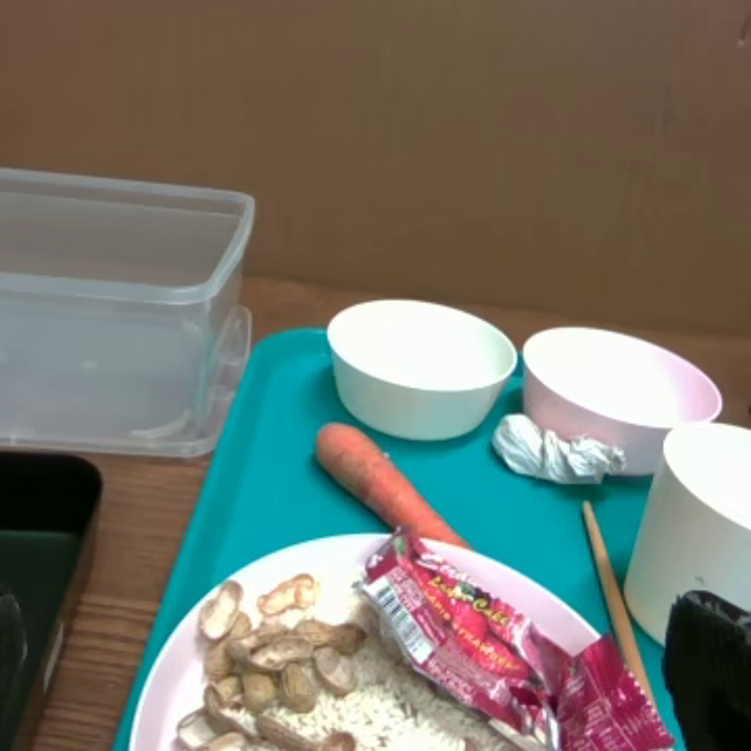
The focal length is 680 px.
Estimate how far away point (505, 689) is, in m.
0.250
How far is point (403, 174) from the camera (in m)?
0.568
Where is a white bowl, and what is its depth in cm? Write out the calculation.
Pixel: (424, 357)
Edges: (334, 370), (512, 370)
Span in the image = 512 - 334 = 178 px
Actual span ~ 11.1 cm
Depth = focal length * actual span / span in the image = 680 * 11.1 / 178 = 42.4 cm
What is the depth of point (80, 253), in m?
0.496
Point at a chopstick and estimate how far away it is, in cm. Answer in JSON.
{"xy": [620, 616], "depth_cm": 30.6}
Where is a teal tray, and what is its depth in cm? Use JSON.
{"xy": [272, 503], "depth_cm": 35.4}
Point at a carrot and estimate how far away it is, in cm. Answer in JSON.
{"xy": [351, 457], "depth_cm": 35.6}
